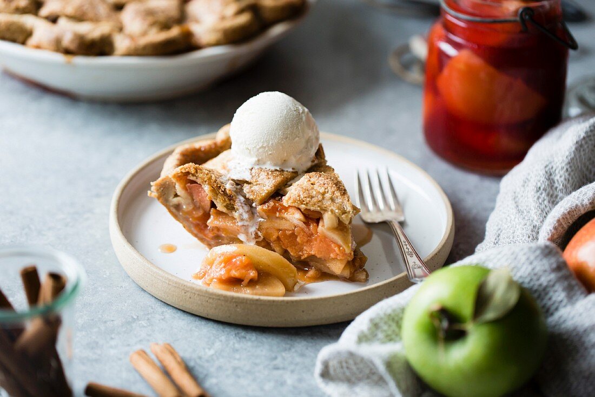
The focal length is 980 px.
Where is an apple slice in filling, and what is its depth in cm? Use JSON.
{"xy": [248, 270], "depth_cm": 54.2}
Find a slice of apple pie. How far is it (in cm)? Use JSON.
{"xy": [263, 203], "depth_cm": 57.3}
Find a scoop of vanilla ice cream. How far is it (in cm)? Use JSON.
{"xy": [273, 134], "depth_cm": 57.8}
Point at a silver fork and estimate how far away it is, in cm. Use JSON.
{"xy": [391, 217], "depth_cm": 61.3}
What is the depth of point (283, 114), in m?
0.584
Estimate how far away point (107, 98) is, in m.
0.765
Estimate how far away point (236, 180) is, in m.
0.584
